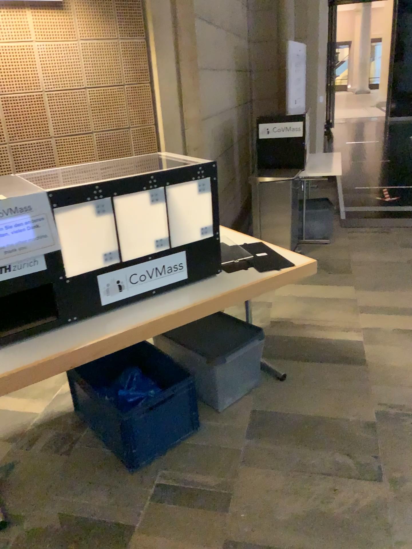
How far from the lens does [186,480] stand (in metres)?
1.94

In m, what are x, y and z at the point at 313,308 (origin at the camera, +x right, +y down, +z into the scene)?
(0.77, 0.29, 3.26)

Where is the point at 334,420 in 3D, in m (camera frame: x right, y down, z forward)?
(0.63, 0.74, 2.21)

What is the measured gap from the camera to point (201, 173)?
1886 millimetres

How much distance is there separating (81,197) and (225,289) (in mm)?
711

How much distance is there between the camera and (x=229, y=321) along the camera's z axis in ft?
8.33

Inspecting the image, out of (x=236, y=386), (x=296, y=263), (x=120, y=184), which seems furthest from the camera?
(x=236, y=386)

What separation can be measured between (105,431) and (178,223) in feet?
3.42

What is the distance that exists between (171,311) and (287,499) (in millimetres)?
879

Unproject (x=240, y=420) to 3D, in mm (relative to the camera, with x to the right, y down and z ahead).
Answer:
(175, 752, 2264)

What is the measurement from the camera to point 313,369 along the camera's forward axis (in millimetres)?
2625

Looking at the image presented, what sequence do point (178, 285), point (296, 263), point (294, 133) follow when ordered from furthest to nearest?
point (294, 133), point (296, 263), point (178, 285)

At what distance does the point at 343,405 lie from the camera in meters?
2.31

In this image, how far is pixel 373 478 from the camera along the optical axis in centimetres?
188

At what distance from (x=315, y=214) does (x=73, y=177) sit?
10.9 ft

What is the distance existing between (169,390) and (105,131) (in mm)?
1663

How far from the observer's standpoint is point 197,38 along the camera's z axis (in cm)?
403

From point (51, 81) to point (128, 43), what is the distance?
551 mm

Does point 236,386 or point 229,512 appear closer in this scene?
point 229,512

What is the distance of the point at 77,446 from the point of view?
2189 mm

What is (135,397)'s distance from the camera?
2035mm

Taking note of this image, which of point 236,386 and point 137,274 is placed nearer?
point 137,274

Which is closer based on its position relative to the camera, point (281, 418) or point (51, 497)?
point (51, 497)
